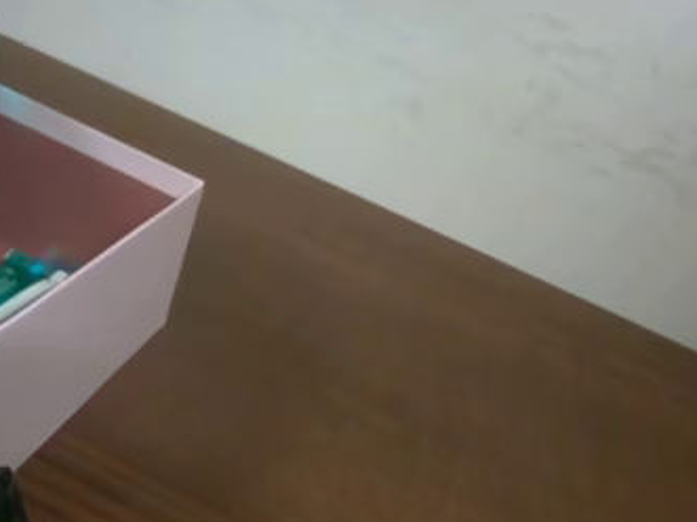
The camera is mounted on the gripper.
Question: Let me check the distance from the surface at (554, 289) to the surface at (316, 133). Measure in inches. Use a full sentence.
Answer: The surface at (554, 289) and the surface at (316, 133) sit about 10.2 in from each other.

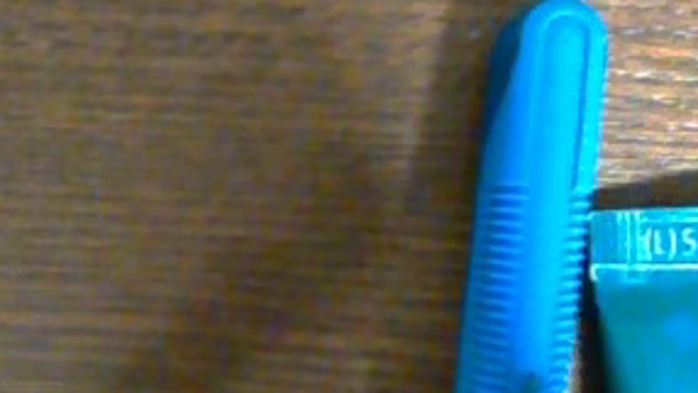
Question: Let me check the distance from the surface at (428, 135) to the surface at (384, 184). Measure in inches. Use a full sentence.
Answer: The surface at (428, 135) and the surface at (384, 184) sit about 0.3 in from each other.

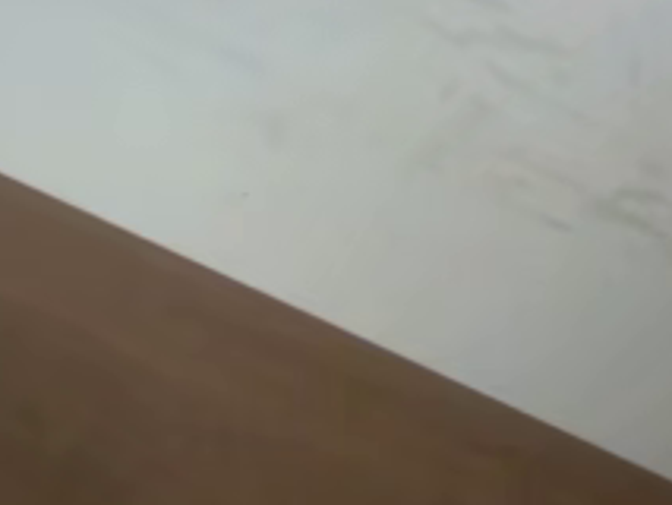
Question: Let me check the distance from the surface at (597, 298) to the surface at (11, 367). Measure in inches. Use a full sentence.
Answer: The surface at (597, 298) and the surface at (11, 367) sit about 13.6 in from each other.

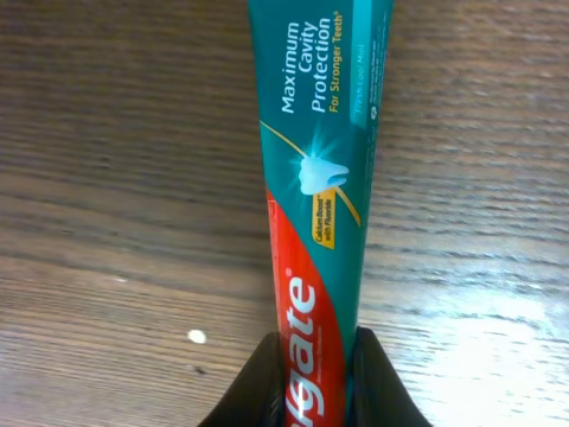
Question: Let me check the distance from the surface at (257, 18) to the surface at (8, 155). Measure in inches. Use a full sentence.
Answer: The surface at (257, 18) and the surface at (8, 155) sit about 3.5 in from each other.

